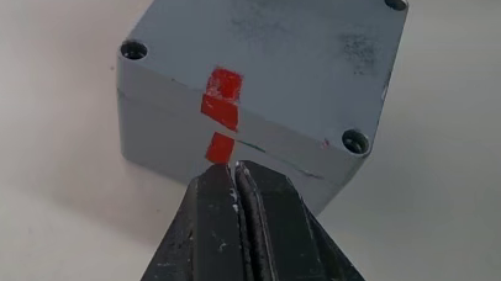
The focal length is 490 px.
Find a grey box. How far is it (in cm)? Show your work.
Pixel: (307, 36)
Edges: (131, 32), (379, 115)
Size in pixels = √((379 - 131)² + (115 - 32)²) = 262 px
Actual size ≈ 7.5 cm
Depth = focal length · actual size / size in pixels = 490 · 7.5 / 262 = 14.0 cm
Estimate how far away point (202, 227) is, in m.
0.070
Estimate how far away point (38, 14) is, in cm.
22.6
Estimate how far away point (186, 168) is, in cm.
16.7
